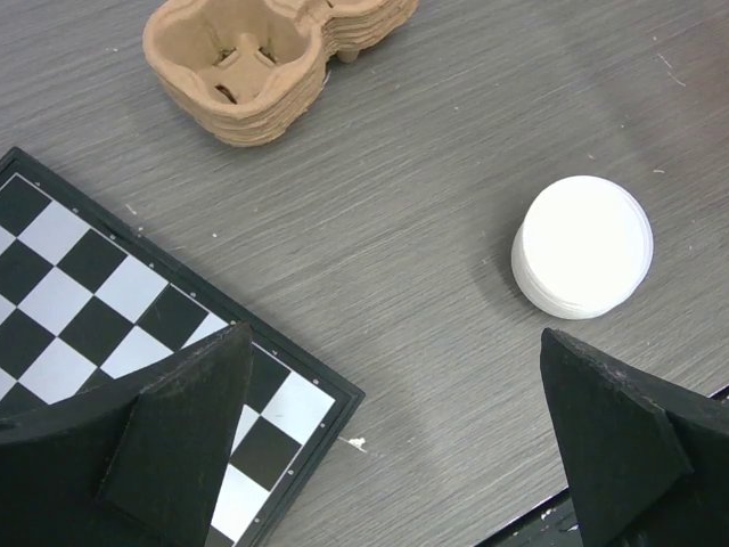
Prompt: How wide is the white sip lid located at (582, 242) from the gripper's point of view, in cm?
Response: Best guess: 8.9 cm.

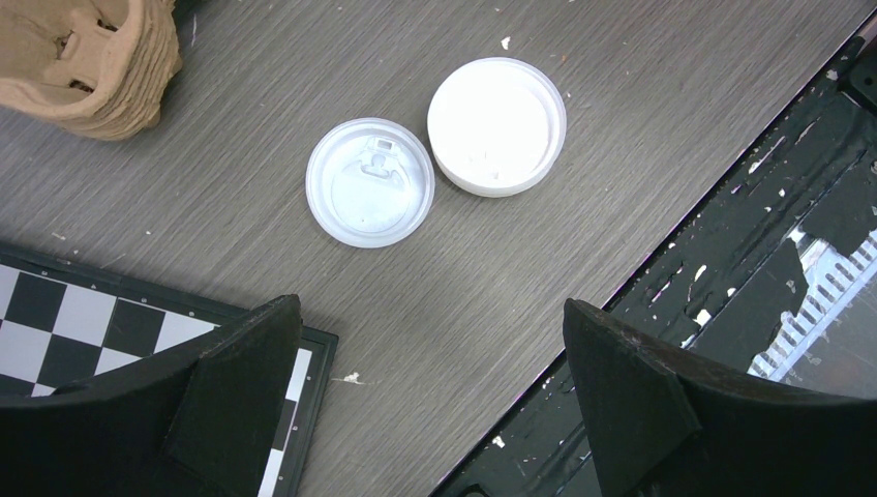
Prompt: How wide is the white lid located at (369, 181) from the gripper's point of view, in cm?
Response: Best guess: 9.1 cm.

